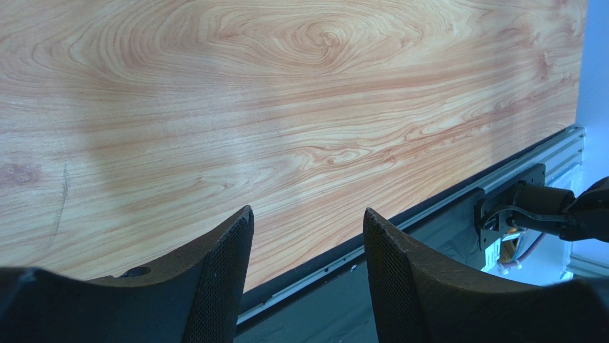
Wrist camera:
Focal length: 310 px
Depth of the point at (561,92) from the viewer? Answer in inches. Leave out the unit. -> 19.9
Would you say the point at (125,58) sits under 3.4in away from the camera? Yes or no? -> No.
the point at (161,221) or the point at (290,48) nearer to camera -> point at (161,221)
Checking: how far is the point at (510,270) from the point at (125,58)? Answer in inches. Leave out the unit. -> 22.0
